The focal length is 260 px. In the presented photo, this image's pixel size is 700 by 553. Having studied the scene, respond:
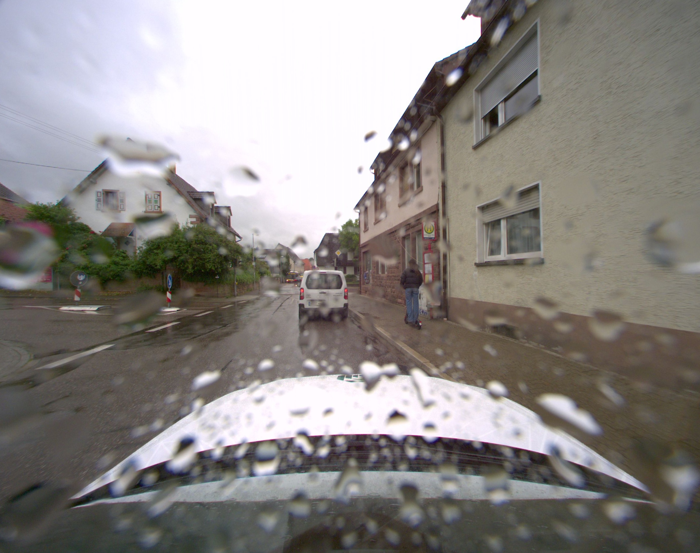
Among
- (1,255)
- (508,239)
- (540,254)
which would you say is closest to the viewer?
(540,254)

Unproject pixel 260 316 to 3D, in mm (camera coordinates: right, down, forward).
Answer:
(-3684, 1600, 10209)

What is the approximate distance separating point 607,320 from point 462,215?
13.4ft

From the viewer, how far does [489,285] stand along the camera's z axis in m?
6.07

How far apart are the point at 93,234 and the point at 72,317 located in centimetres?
1125

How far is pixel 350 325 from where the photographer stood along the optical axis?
27.5 feet

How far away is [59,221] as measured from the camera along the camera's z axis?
17888mm

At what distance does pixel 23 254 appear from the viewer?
54.5 ft

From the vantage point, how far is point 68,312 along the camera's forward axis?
1092cm

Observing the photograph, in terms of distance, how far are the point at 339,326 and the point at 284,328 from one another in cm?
185

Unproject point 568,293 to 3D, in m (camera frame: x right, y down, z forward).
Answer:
(3.49, 0.29, 4.28)

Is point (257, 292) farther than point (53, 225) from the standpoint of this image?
Yes

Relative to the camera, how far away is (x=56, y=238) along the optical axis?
16766 millimetres

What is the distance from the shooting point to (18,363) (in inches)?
198

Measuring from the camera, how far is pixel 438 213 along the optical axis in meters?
8.29

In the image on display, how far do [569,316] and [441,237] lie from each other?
14.4 feet

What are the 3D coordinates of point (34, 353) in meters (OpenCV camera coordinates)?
(-6.93, 1.68, 5.67)

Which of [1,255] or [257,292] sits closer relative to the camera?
[1,255]

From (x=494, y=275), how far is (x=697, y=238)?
10.2ft

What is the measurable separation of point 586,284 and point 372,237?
510 inches

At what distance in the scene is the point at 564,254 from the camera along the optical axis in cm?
431

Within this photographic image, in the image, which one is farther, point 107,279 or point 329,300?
point 107,279

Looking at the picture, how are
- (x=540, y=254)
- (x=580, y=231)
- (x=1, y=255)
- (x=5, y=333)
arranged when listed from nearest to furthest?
(x=580, y=231) → (x=540, y=254) → (x=5, y=333) → (x=1, y=255)
